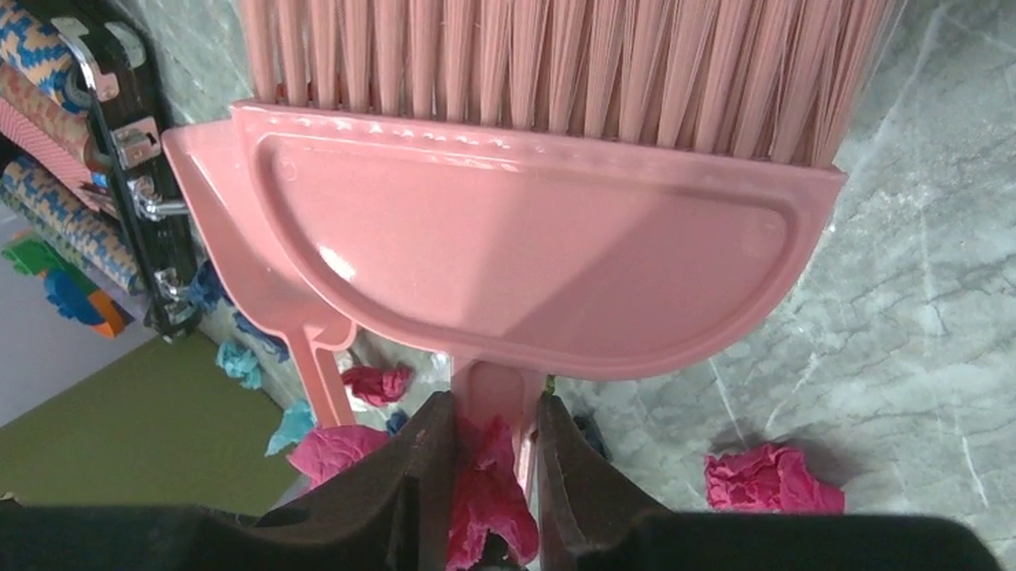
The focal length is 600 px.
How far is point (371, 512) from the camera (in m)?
0.072
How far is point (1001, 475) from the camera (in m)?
0.187
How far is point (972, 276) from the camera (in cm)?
15.5
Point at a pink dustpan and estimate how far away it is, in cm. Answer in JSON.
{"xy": [268, 291], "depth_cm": 38.7}
